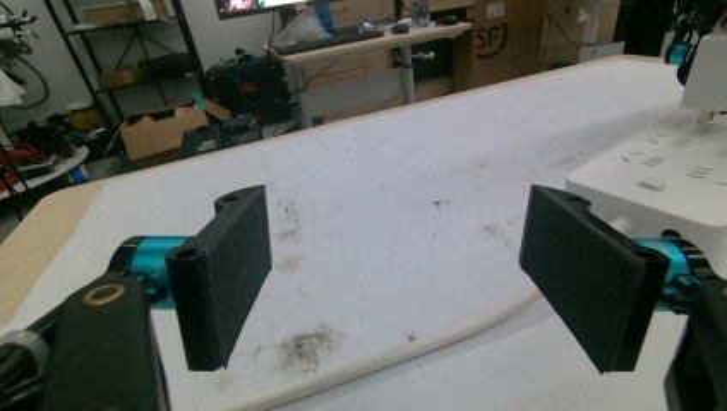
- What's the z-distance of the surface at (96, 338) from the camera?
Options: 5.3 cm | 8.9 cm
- 5.3 cm
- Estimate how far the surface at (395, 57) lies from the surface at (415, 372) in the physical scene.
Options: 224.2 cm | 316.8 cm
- 224.2 cm
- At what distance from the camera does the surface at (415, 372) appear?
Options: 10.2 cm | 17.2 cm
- 17.2 cm
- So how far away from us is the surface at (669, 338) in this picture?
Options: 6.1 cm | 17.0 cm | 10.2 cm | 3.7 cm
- 17.0 cm
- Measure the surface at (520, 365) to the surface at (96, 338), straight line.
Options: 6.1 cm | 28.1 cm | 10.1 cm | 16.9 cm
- 16.9 cm
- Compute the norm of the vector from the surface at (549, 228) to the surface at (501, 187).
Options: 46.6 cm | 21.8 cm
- 21.8 cm
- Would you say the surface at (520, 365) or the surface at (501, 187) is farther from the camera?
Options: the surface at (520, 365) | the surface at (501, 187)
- the surface at (501, 187)
